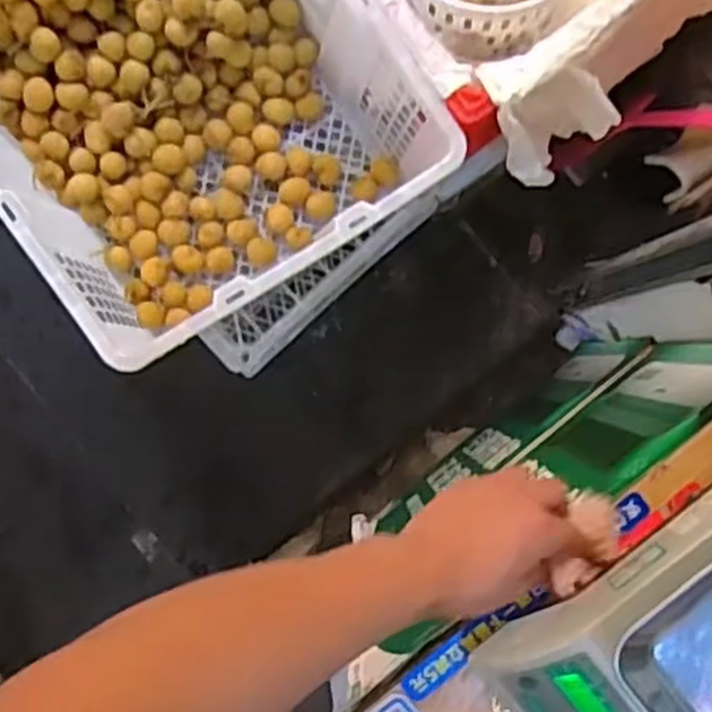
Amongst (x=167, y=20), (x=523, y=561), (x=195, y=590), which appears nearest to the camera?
(x=195, y=590)

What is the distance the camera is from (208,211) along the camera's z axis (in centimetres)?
86.6

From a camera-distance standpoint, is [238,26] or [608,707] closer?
[608,707]

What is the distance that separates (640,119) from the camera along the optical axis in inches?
37.84

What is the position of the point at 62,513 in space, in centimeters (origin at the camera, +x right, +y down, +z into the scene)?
(-41.4, 22.9, 120.2)

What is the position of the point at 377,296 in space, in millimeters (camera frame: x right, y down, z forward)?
(33, -80, 1210)

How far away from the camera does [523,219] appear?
3.995ft

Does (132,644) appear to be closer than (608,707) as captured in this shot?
Yes

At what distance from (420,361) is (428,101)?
0.550 m

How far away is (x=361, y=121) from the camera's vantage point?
34.67 inches

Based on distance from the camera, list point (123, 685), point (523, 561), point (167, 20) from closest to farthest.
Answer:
point (123, 685), point (523, 561), point (167, 20)

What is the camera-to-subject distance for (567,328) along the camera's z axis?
121.2 cm

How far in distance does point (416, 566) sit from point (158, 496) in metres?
0.787

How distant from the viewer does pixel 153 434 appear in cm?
120.7

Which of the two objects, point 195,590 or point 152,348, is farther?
point 152,348

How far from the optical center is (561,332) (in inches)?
47.94

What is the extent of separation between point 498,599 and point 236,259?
49.4 cm

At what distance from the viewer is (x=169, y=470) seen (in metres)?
1.206

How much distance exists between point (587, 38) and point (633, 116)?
289mm

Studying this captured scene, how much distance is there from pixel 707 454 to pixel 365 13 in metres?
0.456

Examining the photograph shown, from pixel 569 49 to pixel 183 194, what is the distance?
389 millimetres

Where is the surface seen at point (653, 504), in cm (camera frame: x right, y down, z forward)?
(21.3, 10.7, 58.0)

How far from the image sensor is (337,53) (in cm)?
85.3
